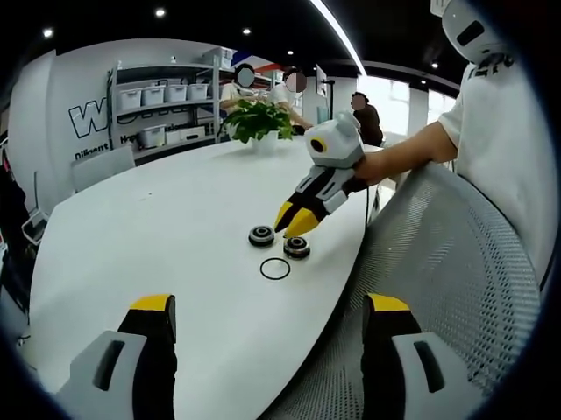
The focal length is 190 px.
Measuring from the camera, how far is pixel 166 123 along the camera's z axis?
220.3 centimetres

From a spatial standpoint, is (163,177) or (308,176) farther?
(163,177)

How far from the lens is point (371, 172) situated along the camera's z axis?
276 millimetres

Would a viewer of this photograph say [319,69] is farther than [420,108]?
No

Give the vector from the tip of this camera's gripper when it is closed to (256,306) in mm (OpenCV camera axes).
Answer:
(-29, 57, 92)

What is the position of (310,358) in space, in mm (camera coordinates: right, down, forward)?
(37, 160, 155)

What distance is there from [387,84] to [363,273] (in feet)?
19.909

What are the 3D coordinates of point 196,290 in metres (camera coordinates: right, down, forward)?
(-0.111, 0.106, 0.223)

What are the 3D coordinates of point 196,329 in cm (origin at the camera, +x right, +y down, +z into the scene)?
(-9.4, 13.6, 17.1)

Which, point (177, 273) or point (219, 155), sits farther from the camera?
point (219, 155)

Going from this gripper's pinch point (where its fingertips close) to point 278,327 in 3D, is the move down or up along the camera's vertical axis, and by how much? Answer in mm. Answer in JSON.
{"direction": "down", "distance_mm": 72}

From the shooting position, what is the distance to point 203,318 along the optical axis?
0.185 metres

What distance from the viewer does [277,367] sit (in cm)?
13.9

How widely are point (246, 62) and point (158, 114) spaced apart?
7.457 ft

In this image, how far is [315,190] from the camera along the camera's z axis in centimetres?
28.3

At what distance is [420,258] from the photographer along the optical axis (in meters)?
0.159

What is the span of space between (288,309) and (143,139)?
2.579 m

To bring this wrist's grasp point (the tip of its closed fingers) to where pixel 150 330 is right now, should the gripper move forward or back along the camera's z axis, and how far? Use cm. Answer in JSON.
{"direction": "back", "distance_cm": 5.6}

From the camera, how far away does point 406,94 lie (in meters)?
3.551

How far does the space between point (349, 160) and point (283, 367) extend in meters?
0.267

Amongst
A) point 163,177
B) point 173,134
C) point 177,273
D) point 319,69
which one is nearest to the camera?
point 177,273

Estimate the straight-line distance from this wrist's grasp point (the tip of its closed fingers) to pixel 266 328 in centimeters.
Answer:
9.9

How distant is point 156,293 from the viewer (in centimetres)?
20.5

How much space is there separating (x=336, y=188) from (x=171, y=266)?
0.911ft

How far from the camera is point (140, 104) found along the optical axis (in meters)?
1.441

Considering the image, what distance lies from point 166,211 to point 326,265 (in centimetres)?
39.1

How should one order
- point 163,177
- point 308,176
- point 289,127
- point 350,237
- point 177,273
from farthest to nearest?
1. point 289,127
2. point 163,177
3. point 350,237
4. point 308,176
5. point 177,273
